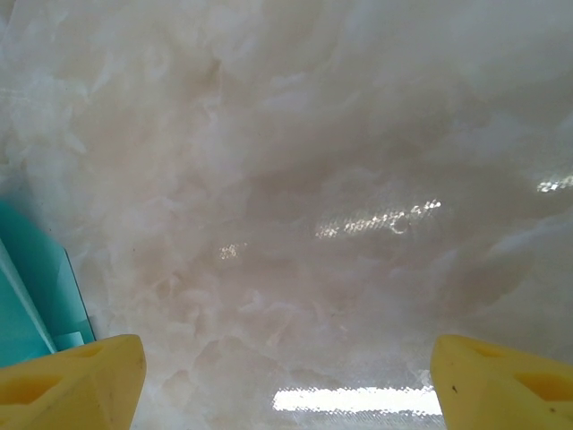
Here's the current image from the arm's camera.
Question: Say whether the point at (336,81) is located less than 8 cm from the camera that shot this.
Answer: no

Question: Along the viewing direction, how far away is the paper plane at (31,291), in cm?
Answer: 19.3 cm

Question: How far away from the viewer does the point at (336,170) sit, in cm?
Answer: 11.4 cm

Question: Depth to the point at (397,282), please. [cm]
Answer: 10.9 cm

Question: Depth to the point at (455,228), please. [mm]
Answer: 100 mm

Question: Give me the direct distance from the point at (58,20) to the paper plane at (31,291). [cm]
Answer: 14.1 cm

